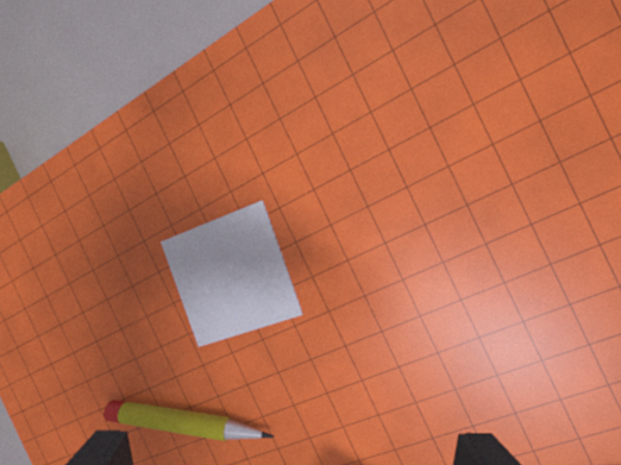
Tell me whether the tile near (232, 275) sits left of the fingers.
Yep.
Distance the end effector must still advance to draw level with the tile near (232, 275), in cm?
Along the tool axis, the tile near (232, 275) sits beyond the tool tip by 16.8 cm.
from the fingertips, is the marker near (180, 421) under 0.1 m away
Nope.
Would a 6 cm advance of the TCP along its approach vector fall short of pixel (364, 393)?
Yep.
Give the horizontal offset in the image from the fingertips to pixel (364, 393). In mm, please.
The horizontal offset in the image from the tool tip to pixel (364, 393) is 57 mm to the right.
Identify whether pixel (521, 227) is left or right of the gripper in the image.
Aligning the TCP with pixel (521, 227) requires a shift to the right.
